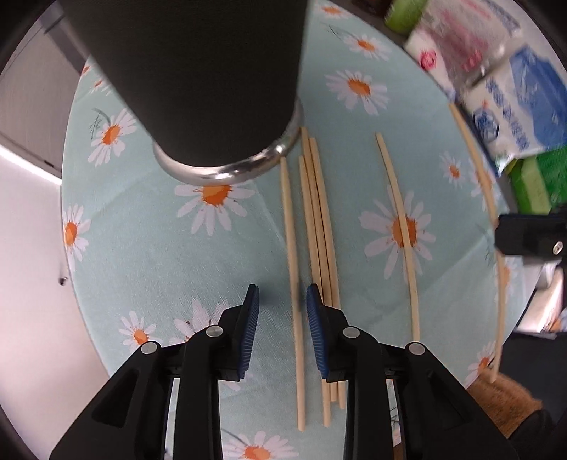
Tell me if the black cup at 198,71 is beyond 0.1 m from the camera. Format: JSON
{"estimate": false}

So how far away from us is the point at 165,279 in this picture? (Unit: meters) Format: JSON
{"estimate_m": 0.126}

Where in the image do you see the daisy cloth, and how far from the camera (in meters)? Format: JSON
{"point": [142, 219], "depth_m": 0.130}

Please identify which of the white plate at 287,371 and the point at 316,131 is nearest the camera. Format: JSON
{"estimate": null}

